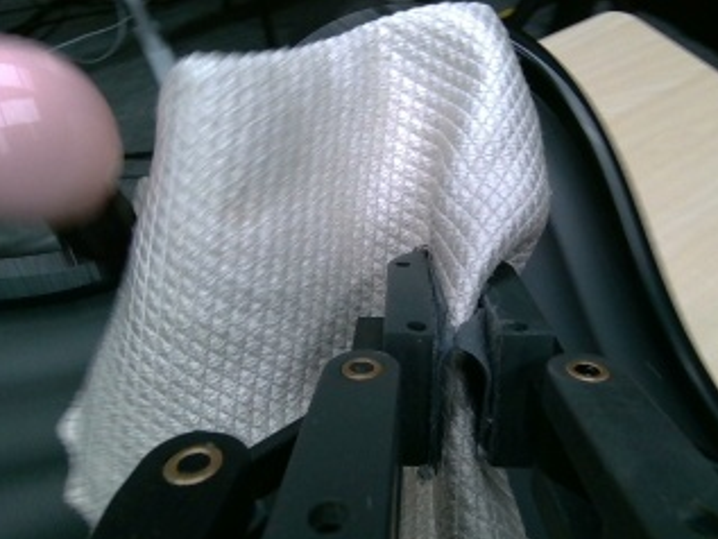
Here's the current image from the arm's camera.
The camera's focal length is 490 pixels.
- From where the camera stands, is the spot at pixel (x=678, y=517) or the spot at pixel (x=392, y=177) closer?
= spot at pixel (x=678, y=517)
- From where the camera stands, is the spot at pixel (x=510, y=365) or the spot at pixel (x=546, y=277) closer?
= spot at pixel (x=510, y=365)
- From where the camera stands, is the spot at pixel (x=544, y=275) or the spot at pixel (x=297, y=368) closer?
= spot at pixel (x=297, y=368)
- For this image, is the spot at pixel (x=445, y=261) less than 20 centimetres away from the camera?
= yes
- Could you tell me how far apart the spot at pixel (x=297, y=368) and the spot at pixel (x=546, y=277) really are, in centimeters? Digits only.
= 26.4
